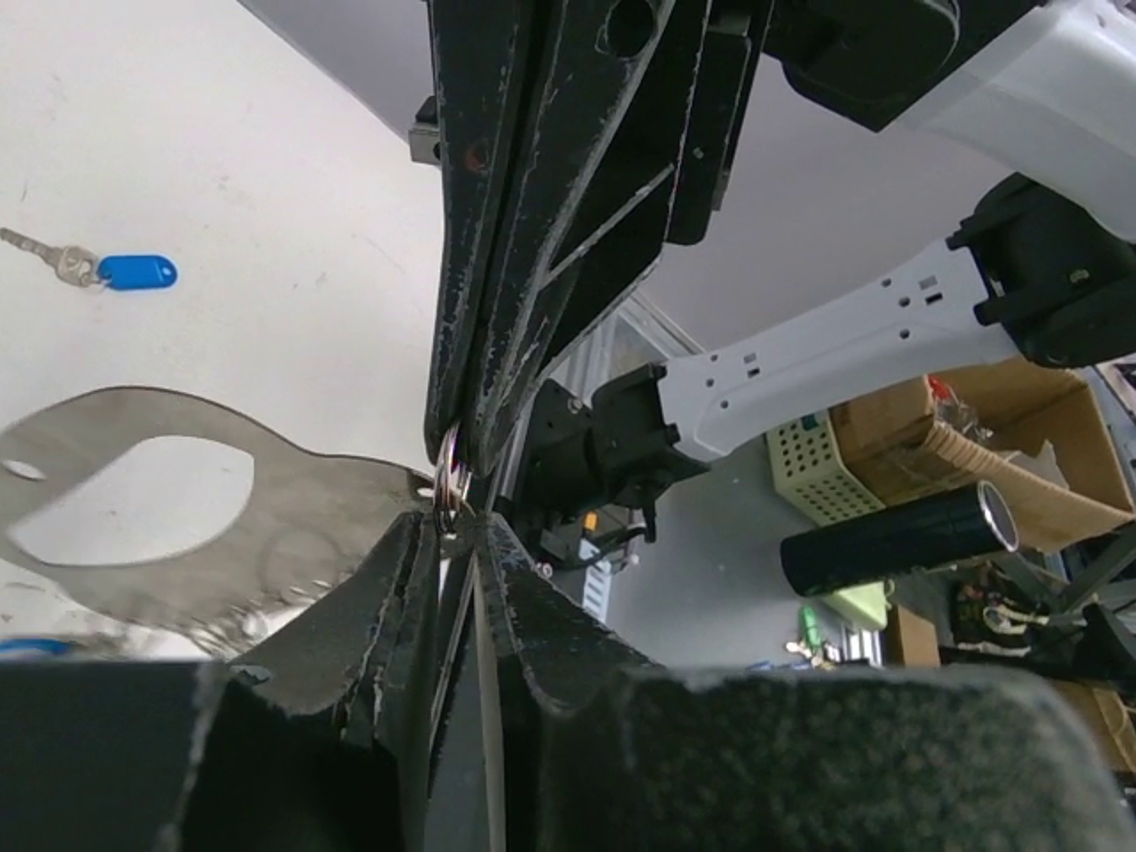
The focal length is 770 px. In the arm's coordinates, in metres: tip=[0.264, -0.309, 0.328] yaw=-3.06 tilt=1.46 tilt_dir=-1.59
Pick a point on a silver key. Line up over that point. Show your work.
Silver key: at (73, 261)
Going straight down, the gripper lands at: (46, 739)
Error right in the image ≈ -0.056 m (measured parallel to the ground, though from here the point appears right of the landing spot)
Error up in the image ≈ 0.256 m
Image right, in the arm's axes = (cos(yaw), sin(yaw)) = (cos(-3.06), sin(-3.06)) = (-0.997, -0.082)
Image up, in the arm's axes = (-sin(yaw), cos(yaw)) = (0.082, -0.997)
Move = error right * image right + error up * image up = -0.056 * (-0.997, -0.082) + 0.256 * (0.082, -0.997) = (0.077, -0.251) m
New position = tip + move = (0.264, -0.309) + (0.077, -0.251) = (0.341, -0.560) m
Distance to move = sqrt(0.077^2 + (-0.251)^2) = 0.263 m
Already lined up (within 0.02 m)? 0.263 >= 0.02, so no
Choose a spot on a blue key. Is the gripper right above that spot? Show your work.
Blue key: at (125, 270)
Going straight down, the gripper lands at: (46, 739)
Error right in the image ≈ -0.029 m (measured parallel to the ground, though from here the point appears right of the landing spot)
Error up in the image ≈ 0.261 m
Image right, in the arm's axes = (cos(yaw), sin(yaw)) = (cos(-3.06), sin(-3.06)) = (-0.997, -0.082)
Image up, in the arm's axes = (-sin(yaw), cos(yaw)) = (0.082, -0.997)
Move = error right * image right + error up * image up = -0.029 * (-0.997, -0.082) + 0.261 * (0.082, -0.997) = (0.050, -0.258) m
New position = tip + move = (0.264, -0.309) + (0.050, -0.258) = (0.314, -0.567) m
Distance to move = sqrt(0.050^2 + (-0.258)^2) = 0.263 m
Lined up (within 0.02 m)? 0.263 >= 0.02, so no
